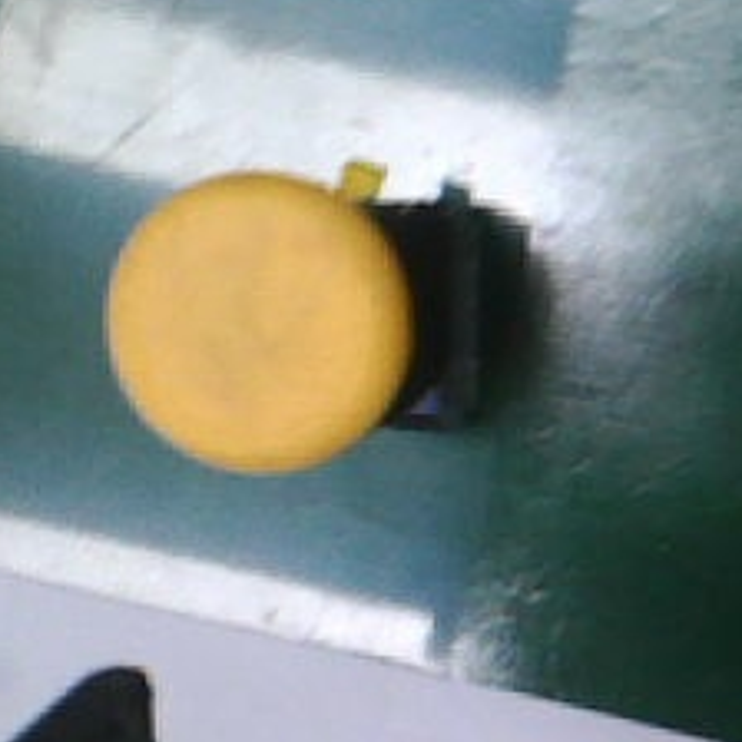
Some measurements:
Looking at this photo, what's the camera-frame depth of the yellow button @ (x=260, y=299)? approx. 15.2cm
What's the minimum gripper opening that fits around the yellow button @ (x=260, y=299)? approx. 2.9cm
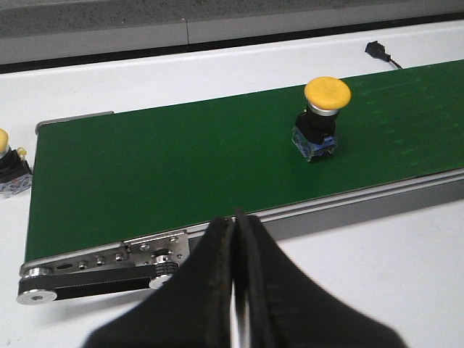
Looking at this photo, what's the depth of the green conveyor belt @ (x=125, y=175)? approx. 33.5cm
